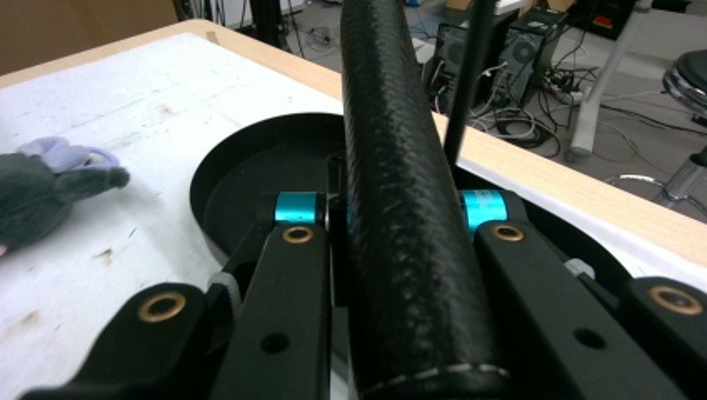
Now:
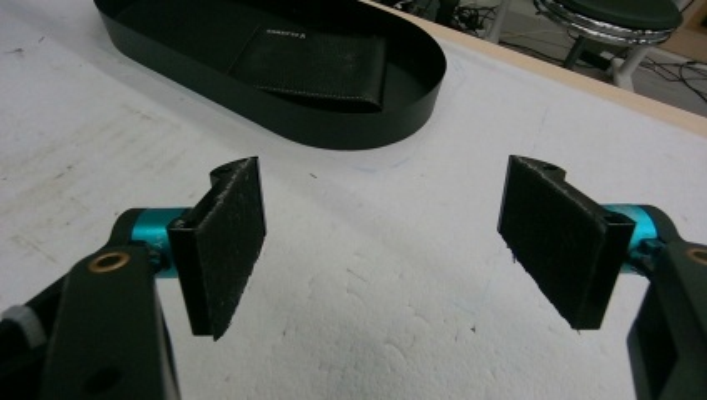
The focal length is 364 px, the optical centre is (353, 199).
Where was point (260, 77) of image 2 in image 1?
hidden
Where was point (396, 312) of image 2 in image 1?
out of view
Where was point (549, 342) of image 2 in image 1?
out of view
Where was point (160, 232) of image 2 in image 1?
on the gripper
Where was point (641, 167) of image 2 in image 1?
out of view
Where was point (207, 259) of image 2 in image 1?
on the gripper
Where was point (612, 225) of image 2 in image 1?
on the gripper
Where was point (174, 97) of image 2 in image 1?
hidden
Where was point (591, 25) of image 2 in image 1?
out of view
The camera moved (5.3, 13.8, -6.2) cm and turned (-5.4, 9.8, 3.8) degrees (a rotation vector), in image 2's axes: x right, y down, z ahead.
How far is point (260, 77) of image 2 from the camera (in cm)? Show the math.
Match in image 1: hidden, so can't triangulate
Estimated depth ≈ 25.5 cm
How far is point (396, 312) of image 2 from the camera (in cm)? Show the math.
Match in image 1: out of view, so can't triangulate
Estimated depth ≈ 17.0 cm
